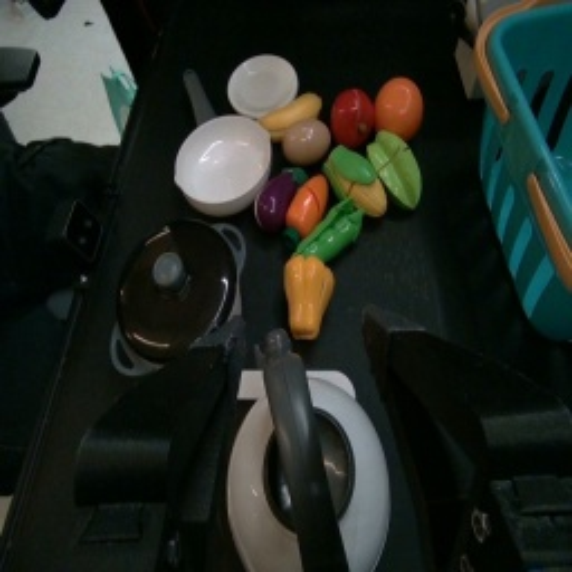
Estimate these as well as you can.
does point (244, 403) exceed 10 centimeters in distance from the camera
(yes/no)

yes

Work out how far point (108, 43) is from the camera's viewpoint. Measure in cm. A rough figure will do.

About 144 centimeters.

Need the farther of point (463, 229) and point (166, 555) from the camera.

Point (463, 229) sits farther back.

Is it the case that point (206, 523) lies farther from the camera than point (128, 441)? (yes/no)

yes

